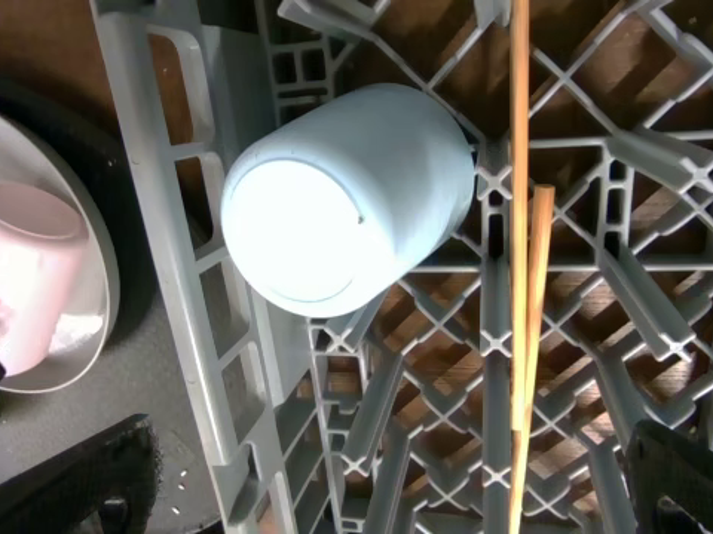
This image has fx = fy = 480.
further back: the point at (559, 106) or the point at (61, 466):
the point at (559, 106)
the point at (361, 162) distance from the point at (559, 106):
11cm
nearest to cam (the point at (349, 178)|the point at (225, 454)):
the point at (349, 178)
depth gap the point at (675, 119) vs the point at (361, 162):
6cm
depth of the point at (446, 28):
20cm
